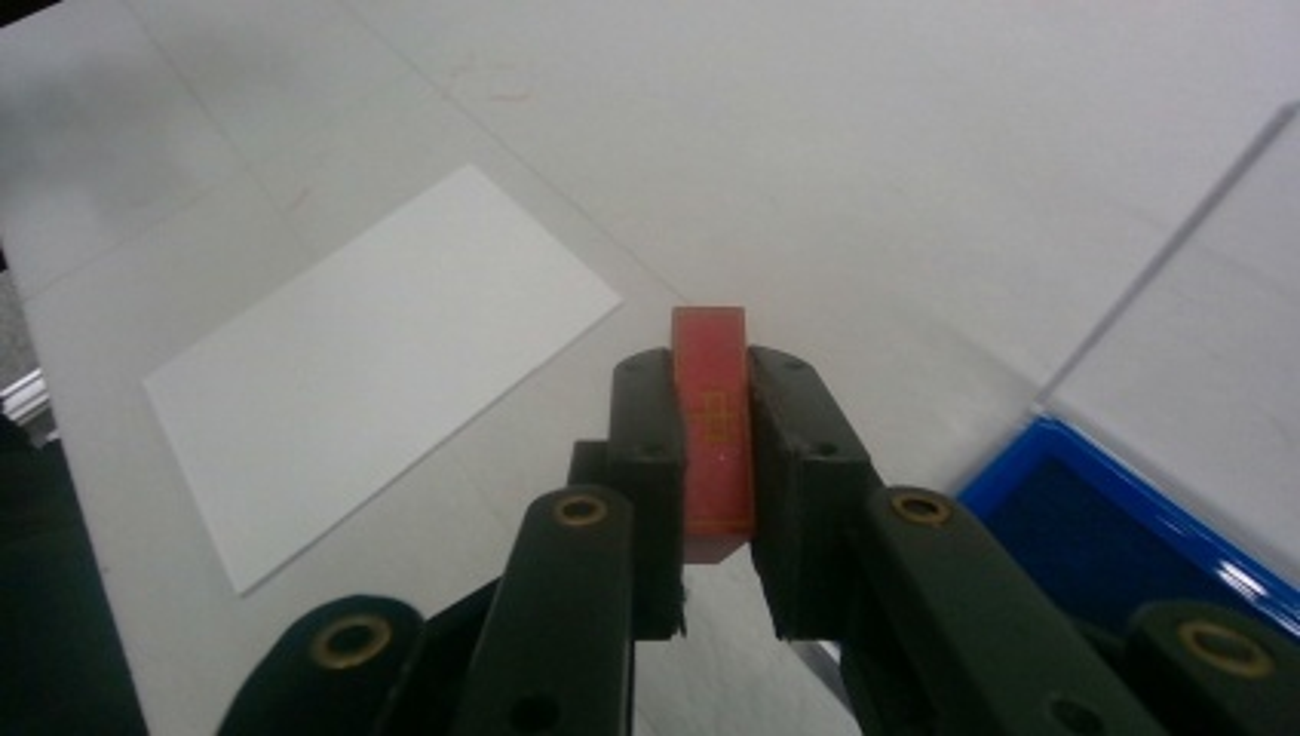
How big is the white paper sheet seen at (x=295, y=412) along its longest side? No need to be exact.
0.15 meters

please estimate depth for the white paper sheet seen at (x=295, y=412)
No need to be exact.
0.23 meters

